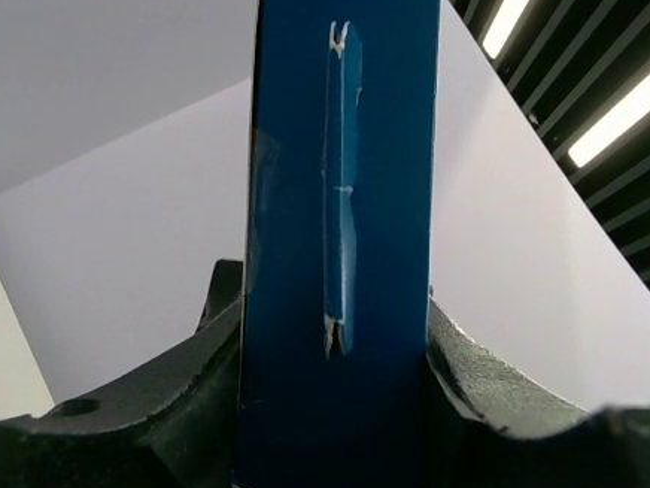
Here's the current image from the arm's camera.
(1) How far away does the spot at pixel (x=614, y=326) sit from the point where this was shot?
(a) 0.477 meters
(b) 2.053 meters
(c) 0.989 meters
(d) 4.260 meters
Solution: c
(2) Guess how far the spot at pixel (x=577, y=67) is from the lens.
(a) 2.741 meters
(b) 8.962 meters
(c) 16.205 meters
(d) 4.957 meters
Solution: a
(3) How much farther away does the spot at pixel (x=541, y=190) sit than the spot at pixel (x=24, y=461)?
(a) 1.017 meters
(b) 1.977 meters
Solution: a
